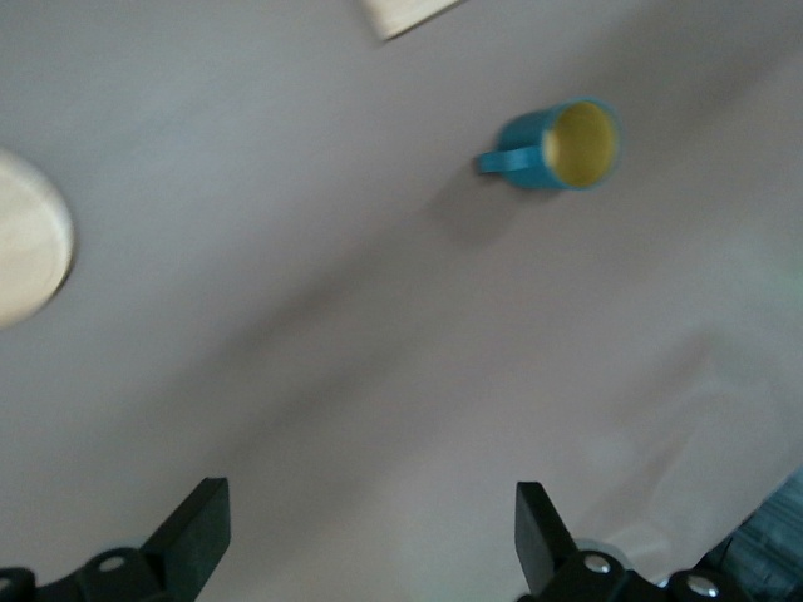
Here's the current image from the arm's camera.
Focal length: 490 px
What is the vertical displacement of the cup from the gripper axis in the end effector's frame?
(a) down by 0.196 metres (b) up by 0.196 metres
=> (b) up by 0.196 metres
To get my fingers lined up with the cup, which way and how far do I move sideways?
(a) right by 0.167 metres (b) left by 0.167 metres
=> (a) right by 0.167 metres
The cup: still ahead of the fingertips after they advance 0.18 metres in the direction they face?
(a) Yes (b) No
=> (a) Yes
